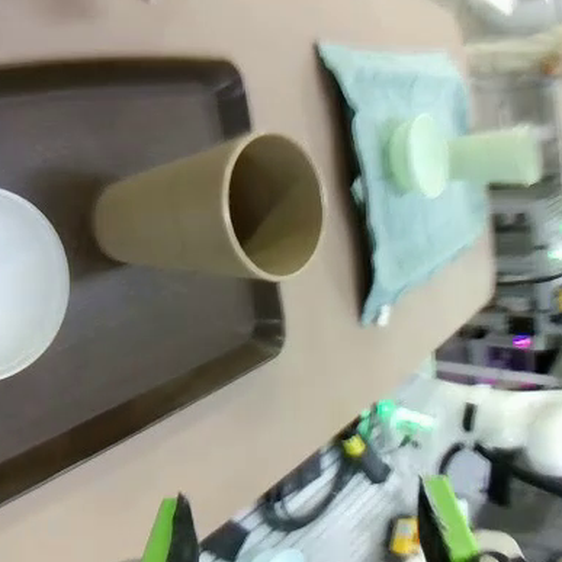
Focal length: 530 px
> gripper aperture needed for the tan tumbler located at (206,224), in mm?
81 millimeters
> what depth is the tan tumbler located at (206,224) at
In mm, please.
290 millimeters
